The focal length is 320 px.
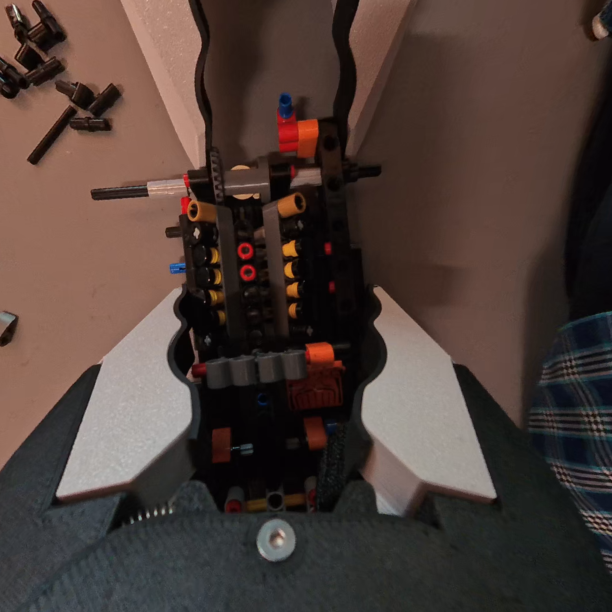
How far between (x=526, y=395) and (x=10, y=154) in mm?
273

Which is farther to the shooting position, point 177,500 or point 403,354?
point 403,354

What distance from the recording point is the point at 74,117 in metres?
0.141

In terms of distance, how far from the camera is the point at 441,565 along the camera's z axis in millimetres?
47

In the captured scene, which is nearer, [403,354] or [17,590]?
[17,590]

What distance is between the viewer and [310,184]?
5.45 inches

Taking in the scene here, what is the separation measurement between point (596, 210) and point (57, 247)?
9.62 inches

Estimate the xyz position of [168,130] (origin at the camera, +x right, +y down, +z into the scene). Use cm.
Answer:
(-6.5, -8.2, 14.6)

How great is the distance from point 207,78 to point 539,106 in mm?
155

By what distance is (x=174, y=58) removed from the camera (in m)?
0.101

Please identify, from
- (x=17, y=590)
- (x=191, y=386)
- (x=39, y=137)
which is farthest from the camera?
(x=39, y=137)

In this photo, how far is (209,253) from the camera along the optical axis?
0.382ft

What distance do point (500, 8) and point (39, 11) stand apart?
8.14 inches

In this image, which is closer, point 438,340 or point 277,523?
point 277,523

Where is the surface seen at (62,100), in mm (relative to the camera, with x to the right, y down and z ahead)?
(-113, -95, 141)

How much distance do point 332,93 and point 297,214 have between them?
7.3 centimetres

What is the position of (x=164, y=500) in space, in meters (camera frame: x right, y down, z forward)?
(-0.031, 0.042, 0.064)

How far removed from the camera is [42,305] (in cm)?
14.1

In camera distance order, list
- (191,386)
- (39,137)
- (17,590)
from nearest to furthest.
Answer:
(17,590)
(191,386)
(39,137)

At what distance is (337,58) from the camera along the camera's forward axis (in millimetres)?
154

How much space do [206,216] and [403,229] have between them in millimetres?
93

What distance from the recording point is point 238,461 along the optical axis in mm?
126

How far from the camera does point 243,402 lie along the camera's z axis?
129mm
